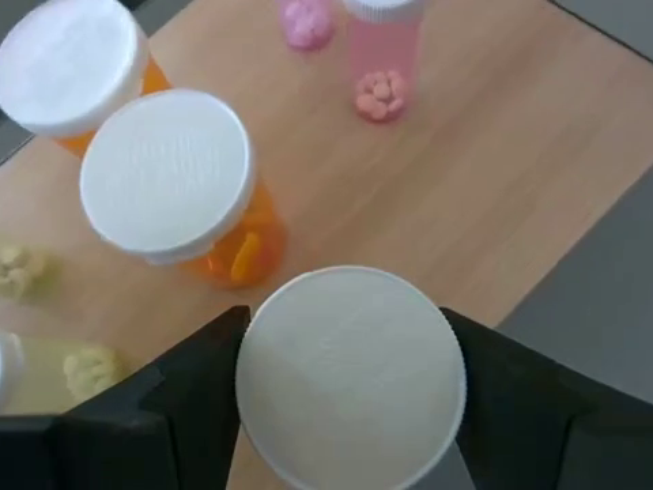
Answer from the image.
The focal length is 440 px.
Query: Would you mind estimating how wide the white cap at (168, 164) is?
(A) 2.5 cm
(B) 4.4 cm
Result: (B)
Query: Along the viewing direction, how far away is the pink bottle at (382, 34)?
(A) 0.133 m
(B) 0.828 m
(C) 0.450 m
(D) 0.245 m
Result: (A)
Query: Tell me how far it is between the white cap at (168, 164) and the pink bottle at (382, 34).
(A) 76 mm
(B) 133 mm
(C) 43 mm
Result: (A)
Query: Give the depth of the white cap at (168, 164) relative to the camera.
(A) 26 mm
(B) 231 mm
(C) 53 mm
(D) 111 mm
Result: (D)
